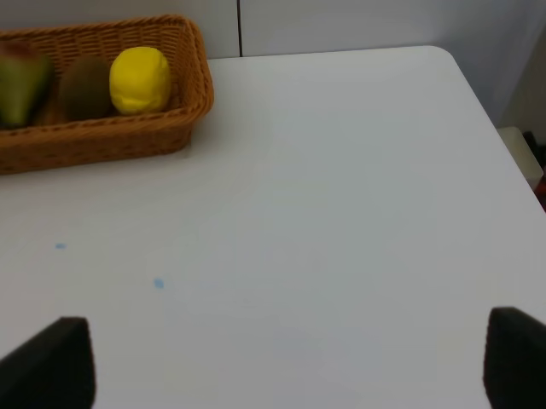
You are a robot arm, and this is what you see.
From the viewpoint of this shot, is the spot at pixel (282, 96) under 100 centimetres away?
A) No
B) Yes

B

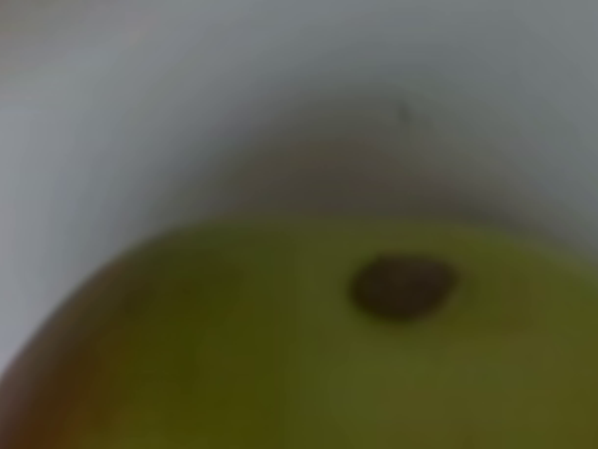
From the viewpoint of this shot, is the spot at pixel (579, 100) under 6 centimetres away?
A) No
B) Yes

A

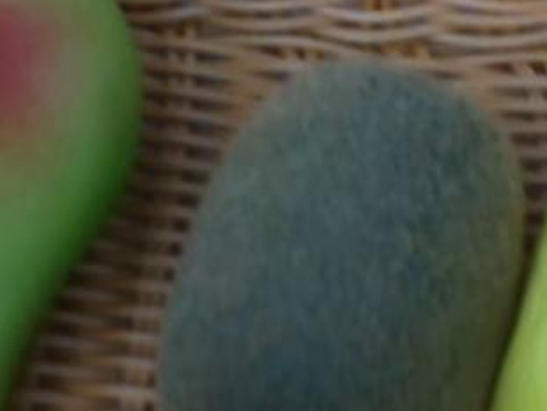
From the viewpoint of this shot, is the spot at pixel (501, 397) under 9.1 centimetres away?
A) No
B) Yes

A

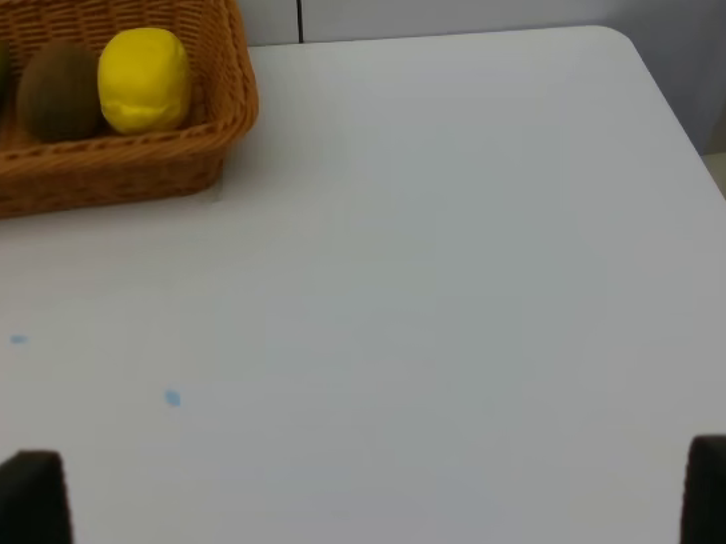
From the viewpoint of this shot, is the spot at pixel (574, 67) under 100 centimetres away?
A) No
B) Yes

B

